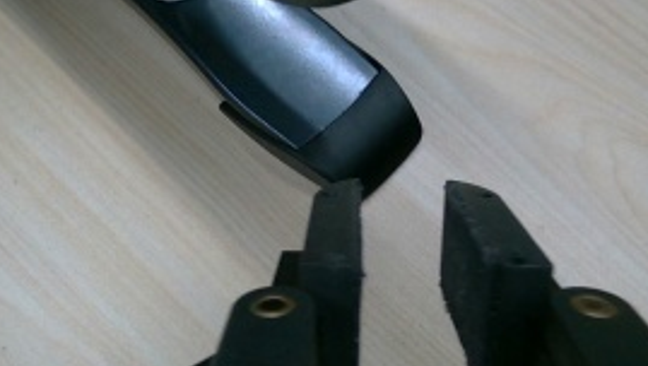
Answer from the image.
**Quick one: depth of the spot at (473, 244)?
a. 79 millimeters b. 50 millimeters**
a.

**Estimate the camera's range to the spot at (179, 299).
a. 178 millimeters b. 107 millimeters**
a.

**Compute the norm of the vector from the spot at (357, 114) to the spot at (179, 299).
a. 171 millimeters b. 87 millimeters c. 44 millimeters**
b.

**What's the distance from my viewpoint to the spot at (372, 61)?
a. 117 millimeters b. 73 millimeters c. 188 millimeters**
c.

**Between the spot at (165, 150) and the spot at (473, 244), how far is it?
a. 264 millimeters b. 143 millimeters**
b.

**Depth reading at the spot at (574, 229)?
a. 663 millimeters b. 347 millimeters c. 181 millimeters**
c.

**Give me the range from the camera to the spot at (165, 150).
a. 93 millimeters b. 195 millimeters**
b.

